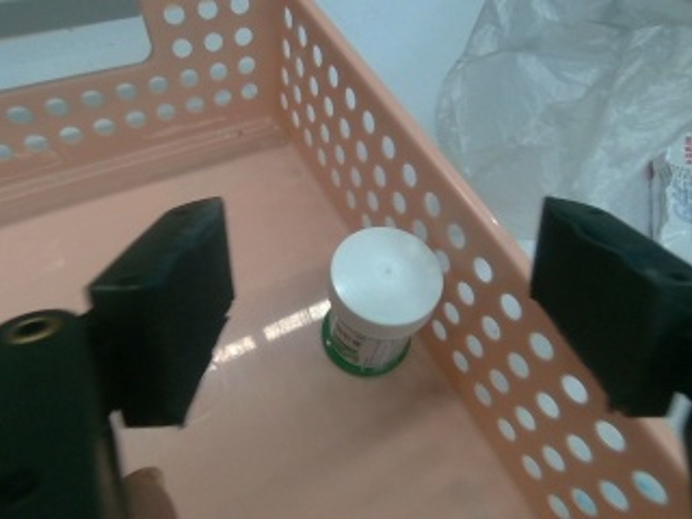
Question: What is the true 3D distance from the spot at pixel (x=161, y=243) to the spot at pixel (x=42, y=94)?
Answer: Roughly 170mm.

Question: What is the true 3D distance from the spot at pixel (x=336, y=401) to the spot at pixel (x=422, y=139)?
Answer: Roughly 109mm.

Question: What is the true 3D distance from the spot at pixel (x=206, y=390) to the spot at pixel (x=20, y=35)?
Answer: Roughly 263mm.

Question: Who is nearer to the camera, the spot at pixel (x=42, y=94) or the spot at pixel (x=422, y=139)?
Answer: The spot at pixel (x=422, y=139).

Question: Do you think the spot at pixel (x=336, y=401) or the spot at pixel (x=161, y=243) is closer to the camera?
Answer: The spot at pixel (x=161, y=243).

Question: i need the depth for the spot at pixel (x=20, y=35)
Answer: Roughly 295mm.

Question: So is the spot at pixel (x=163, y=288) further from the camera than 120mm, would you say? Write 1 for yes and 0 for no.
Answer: 0

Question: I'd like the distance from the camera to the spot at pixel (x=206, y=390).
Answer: Roughly 190mm.

